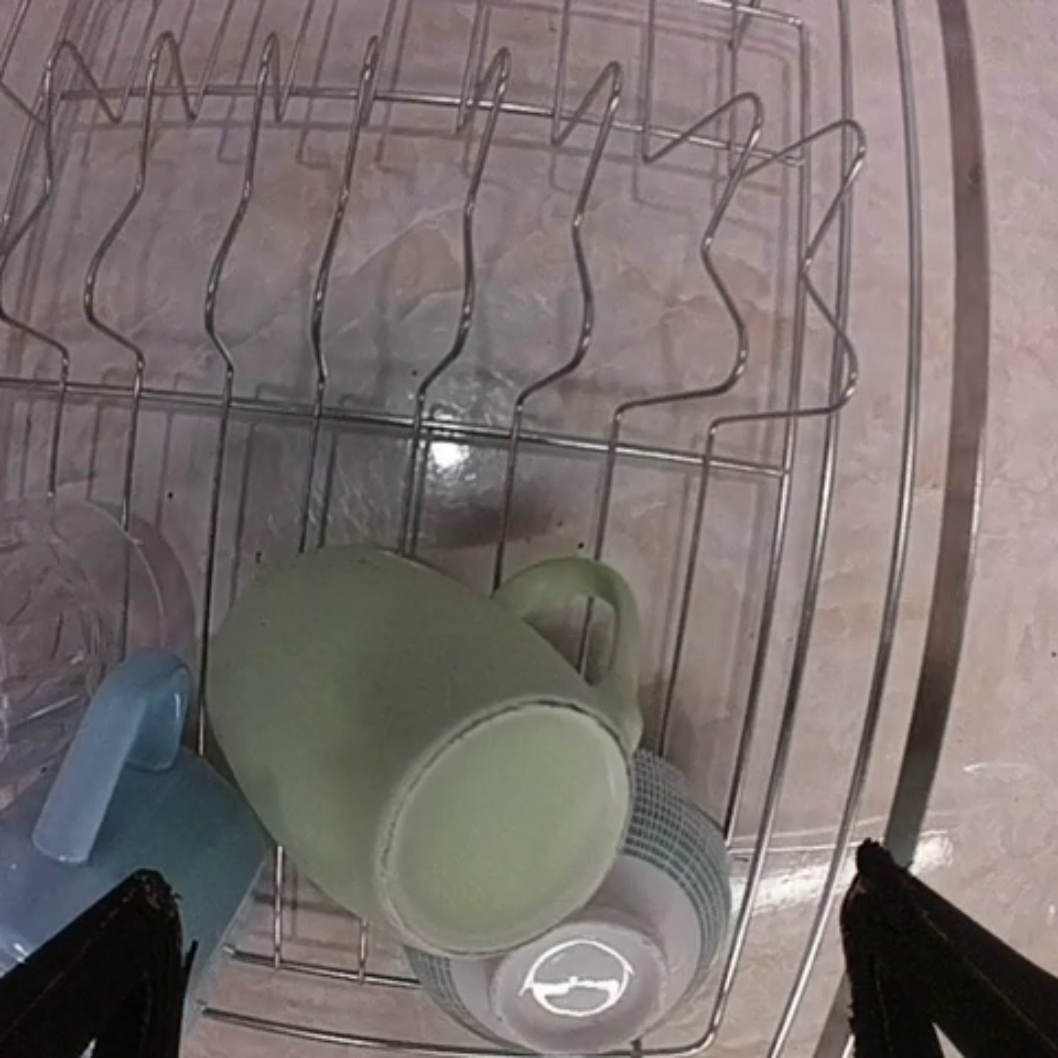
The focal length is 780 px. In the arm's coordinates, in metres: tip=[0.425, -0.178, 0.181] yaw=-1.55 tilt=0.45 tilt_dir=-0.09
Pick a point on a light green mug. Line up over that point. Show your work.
Light green mug: pixel (424, 750)
Going straight down, the gripper lands at: (496, 810)
Gap right in the picture ≈ -0.013 m
Gap up in the picture ≈ 0.013 m
Picture right, in the arm's axes = (cos(yaw), sin(yaw)) = (cos(-1.55), sin(-1.55)) = (0.021, -1.000)
Picture up, in the arm's axes = (-sin(yaw), cos(yaw)) = (1.000, 0.021)
Move = gap right × picture right + gap up × picture up = -0.013 × (0.021, -1.000) + 0.013 × (1.000, 0.021) = (0.013, 0.013) m
New position = tip + move = (0.425, -0.178) + (0.013, 0.013) = (0.438, -0.165) m
Length of the move = √(0.013² + 0.013²) = 0.018 m
Lined up already (within 0.02 m)? 0.018 < 0.02, so yes
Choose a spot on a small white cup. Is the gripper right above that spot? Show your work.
Small white cup: pixel (609, 959)
Going straight down, the gripper lands at: (496, 810)
Gap right in the picture ≈ 0.030 m
Gap up in the picture ≈ -0.062 m
Picture right, in the arm's axes = (cos(yaw), sin(yaw)) = (cos(-1.55), sin(-1.55)) = (0.021, -1.000)
Picture up, in the arm's axes = (-sin(yaw), cos(yaw)) = (1.000, 0.021)
Move = gap right × picture right + gap up × picture up = 0.030 × (0.021, -1.000) + (-0.062) × (1.000, 0.021) = (-0.061, -0.031) m
New position = tip + move = (0.425, -0.178) + (-0.061, -0.031) = (0.364, -0.209) m
Length of the move = √((-0.061)² + (-0.031)²) = 0.068 m
Lined up (within 0.02 m)? 0.068 ≥ 0.02, so no
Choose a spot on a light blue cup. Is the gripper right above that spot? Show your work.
Light blue cup: pixel (80, 849)
Going straight down, the gripper lands at: (496, 810)
Gap right in the picture ≈ -0.096 m
Gap up in the picture ≈ -0.022 m
Picture right, in the arm's axes = (cos(yaw), sin(yaw)) = (cos(-1.55), sin(-1.55)) = (0.021, -1.000)
Picture up, in the arm's axes = (-sin(yaw), cos(yaw)) = (1.000, 0.021)
Move = gap right × picture right + gap up × picture up = -0.096 × (0.021, -1.000) + (-0.022) × (1.000, 0.021) = (-0.024, 0.096) m
New position = tip + move = (0.425, -0.178) + (-0.024, 0.096) = (0.401, -0.082) m
Length of the move = √((-0.024)² + 0.096²) = 0.099 m
Lined up (within 0.02 m)? 0.099 ≥ 0.02, so no
